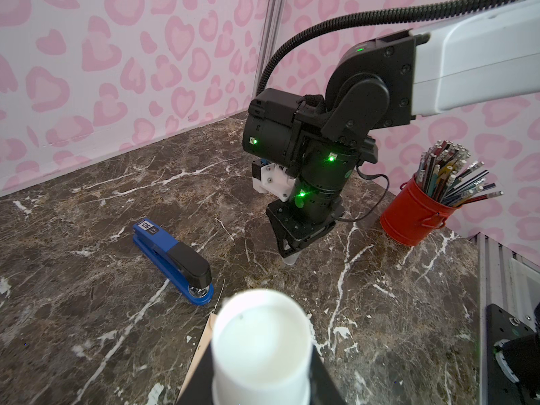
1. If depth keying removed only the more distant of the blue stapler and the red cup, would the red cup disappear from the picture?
Yes.
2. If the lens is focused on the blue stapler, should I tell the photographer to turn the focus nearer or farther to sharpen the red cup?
Farther.
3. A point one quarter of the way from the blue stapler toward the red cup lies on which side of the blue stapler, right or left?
Right.
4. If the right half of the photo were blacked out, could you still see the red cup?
No.
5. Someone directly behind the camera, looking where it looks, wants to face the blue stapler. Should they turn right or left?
Left.
